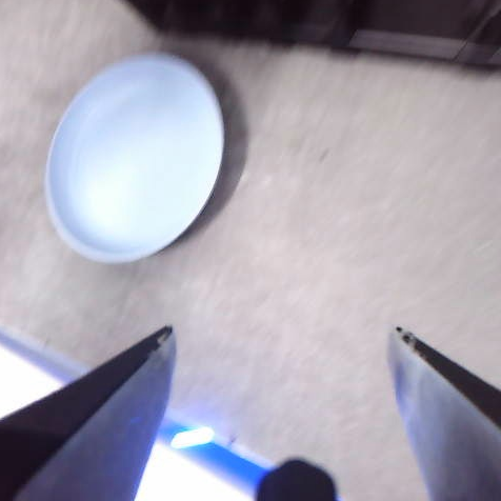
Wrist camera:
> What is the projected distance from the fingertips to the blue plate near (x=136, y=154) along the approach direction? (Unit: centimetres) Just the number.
37
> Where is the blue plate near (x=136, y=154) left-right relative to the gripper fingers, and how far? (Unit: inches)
left 6
